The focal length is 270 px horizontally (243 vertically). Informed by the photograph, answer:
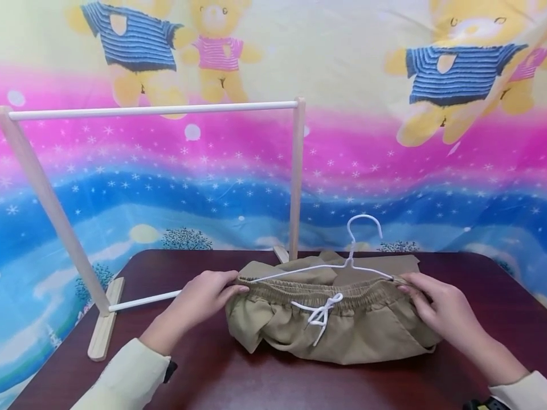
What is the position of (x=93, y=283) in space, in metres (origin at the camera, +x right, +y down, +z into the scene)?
(-0.339, 0.164, 0.507)

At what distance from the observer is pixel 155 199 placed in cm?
69.2

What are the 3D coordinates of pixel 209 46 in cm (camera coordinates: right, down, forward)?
(-12.3, -34.3, 51.9)

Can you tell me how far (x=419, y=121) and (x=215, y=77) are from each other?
16.51 inches

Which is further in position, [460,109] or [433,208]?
[433,208]

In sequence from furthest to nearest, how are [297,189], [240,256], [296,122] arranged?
[240,256] > [297,189] > [296,122]

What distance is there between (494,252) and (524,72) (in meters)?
0.51

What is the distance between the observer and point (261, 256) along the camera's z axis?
2.525 feet

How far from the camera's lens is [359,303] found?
17.35 inches

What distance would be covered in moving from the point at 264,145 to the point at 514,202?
0.65m

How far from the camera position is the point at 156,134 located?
0.57m

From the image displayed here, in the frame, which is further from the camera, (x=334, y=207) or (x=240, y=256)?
(x=240, y=256)

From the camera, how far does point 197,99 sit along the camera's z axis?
0.57 meters

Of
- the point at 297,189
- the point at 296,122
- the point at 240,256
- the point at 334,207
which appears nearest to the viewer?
the point at 296,122

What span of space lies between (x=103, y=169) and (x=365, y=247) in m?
0.71

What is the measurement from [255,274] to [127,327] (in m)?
0.28

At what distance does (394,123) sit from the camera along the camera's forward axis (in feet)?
1.69

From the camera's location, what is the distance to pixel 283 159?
1.968 ft

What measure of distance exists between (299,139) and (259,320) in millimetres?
365

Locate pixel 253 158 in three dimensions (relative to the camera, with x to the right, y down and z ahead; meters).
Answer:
(-0.049, -0.125, 0.649)

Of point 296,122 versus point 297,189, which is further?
point 297,189

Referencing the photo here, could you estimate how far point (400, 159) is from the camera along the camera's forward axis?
561mm

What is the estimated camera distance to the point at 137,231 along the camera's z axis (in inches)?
28.93
